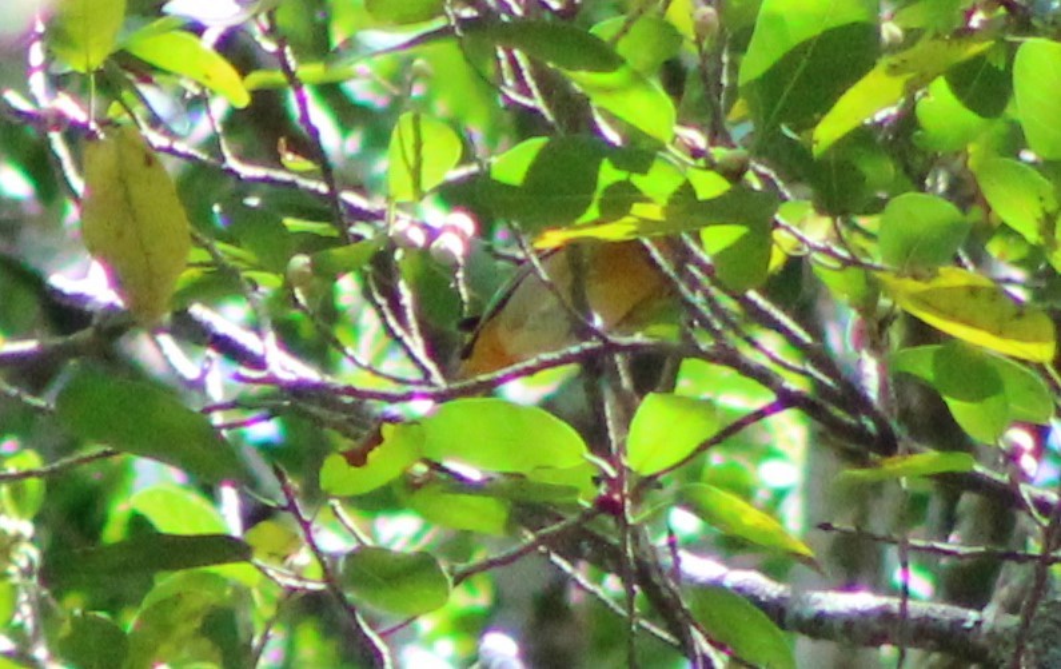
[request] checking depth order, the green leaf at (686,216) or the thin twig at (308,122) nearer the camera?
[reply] It looks like the green leaf is nearer.
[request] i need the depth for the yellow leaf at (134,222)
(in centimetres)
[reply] Depth: 71.1 cm.
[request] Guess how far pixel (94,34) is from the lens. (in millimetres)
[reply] Close to 713 mm.
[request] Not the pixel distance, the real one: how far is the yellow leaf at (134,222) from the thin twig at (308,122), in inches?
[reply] The distance is about 4.3 in.
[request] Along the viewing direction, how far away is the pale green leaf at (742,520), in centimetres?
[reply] 73.1 cm.
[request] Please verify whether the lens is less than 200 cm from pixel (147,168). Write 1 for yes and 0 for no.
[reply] 1
